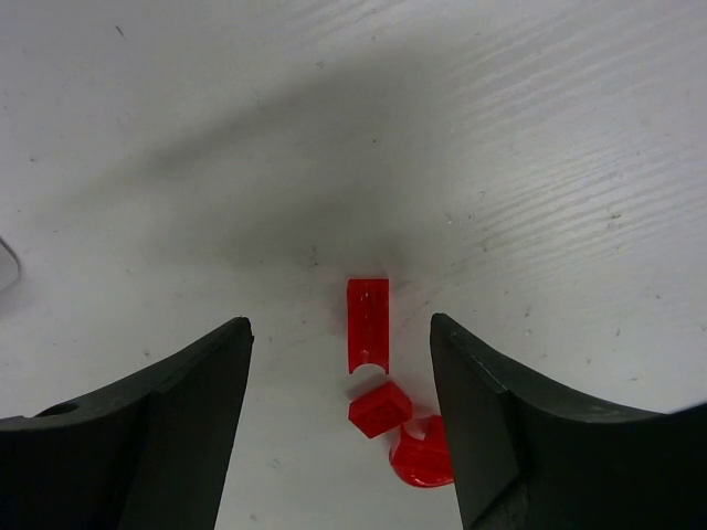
<question>Distance of point column 609, row 262 from the lens, in inches?</question>
<answer>Approximately 6.2 inches.</answer>
<question>Distance of point column 134, row 221 from the lens, in inches?</question>
<answer>Approximately 6.5 inches.</answer>
<question>Distance of point column 347, row 358 from the lens, in inches?</question>
<answer>Approximately 7.4 inches.</answer>
<question>Distance of point column 531, row 40 from the lens, in inches?</question>
<answer>Approximately 5.0 inches.</answer>
<question>Distance of point column 249, row 20 from the lens, in inches?</question>
<answer>Approximately 5.1 inches.</answer>
<question>Distance of point column 675, row 59 from the lens, in inches?</question>
<answer>Approximately 5.0 inches.</answer>
<question>Find the depth of point column 622, row 123. I need it in inches.</question>
<answer>Approximately 5.3 inches.</answer>
<question>Between point column 531, row 40 and point column 609, row 262, how far is it, in inches?</question>
<answer>Approximately 3.2 inches.</answer>
